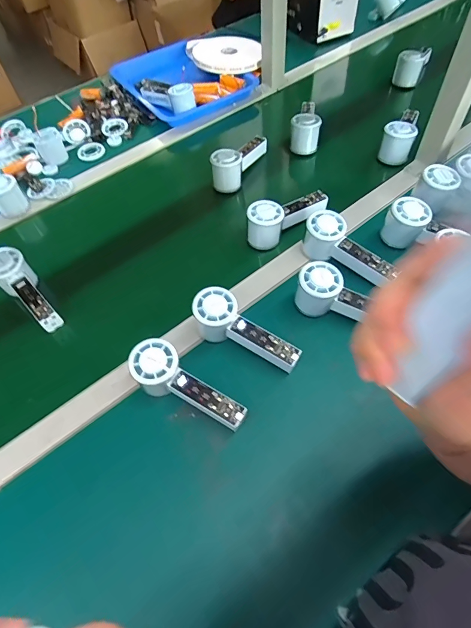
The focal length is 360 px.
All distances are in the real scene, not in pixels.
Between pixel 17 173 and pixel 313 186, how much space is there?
3.690 feet

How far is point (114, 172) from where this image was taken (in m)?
0.779

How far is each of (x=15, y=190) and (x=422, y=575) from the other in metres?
0.797

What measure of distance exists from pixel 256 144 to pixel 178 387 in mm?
511

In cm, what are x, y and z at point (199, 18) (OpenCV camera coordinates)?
(-21.2, -175.8, 214.1)

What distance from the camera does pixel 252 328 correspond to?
1.544 ft

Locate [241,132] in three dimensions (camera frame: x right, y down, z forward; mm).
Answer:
(16, -463, 919)

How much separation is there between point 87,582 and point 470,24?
83.6 centimetres

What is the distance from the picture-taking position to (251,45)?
884 mm

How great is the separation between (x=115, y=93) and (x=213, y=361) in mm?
753

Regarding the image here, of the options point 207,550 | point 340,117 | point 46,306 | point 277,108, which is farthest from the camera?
point 340,117

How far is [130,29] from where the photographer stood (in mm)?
2267

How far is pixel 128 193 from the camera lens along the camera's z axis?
2.694 ft

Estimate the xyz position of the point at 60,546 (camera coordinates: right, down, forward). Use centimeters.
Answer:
(-18.2, 24.1, 37.4)

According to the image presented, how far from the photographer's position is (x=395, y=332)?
0.171 metres

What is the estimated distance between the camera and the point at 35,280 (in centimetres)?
58.8

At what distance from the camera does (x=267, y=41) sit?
2.610 feet

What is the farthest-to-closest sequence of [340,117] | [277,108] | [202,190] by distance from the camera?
[340,117] → [277,108] → [202,190]

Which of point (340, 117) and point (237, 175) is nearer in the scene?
point (237, 175)

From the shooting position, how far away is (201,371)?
1.600ft

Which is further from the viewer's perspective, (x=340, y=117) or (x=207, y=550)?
(x=340, y=117)

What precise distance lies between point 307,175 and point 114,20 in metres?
2.281
